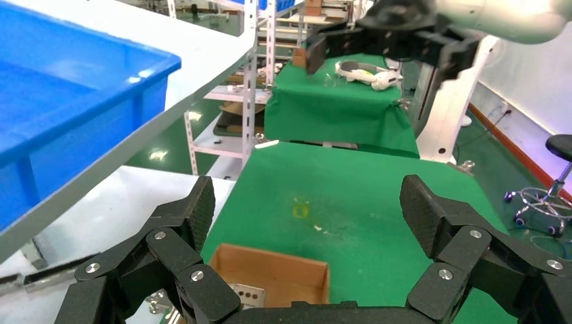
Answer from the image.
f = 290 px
How far away from the viewer does the point at 330,169 sit, in inches?
30.1 inches

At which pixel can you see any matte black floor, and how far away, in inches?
No matte black floor in view, so I can't say.

Find any box and give the pixel.
282,273

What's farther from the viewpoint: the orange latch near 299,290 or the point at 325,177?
I can't see the orange latch here.

What is the distance between the camera and the point at 16,116, in inches?
11.2 inches

